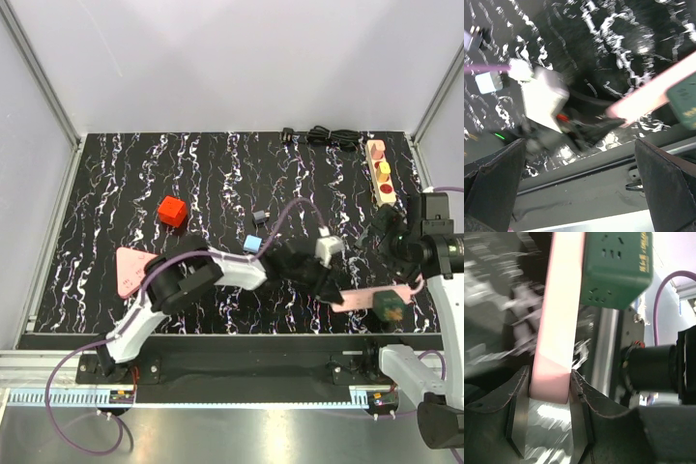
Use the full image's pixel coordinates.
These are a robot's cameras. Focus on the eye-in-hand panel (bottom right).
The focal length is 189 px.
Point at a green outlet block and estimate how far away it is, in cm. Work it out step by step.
Location: (617, 268)
Edge pixels: (583, 266), (652, 272)
Span in pixels = sqrt((652 - 583)**2 + (272 - 266)**2) = 69 px
Actual span ~ 5.5 cm
Depth = focal length * actual span / span in pixels = 189 * 5.5 / 69 = 15.1 cm
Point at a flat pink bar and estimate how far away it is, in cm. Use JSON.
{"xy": [558, 319], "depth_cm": 13.8}
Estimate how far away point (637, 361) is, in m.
0.24
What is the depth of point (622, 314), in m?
0.28
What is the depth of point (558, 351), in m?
0.13
